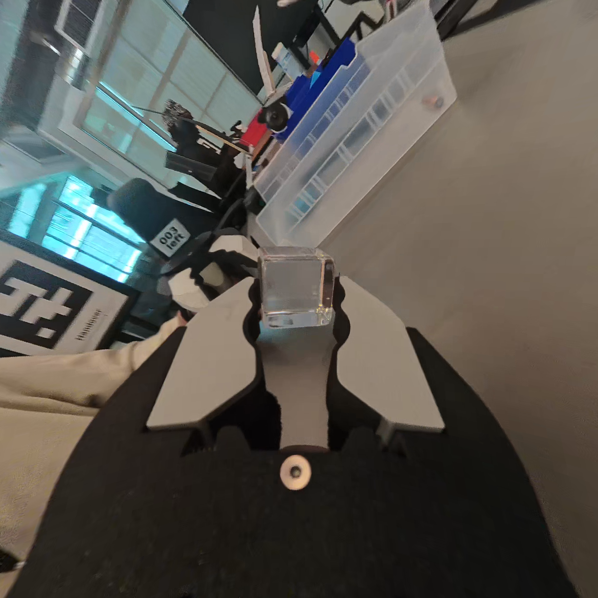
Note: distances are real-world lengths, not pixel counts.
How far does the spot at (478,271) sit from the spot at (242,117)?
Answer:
208.6 inches.
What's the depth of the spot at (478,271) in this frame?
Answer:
7.2 inches.
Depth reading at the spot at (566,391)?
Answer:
4.8 inches.
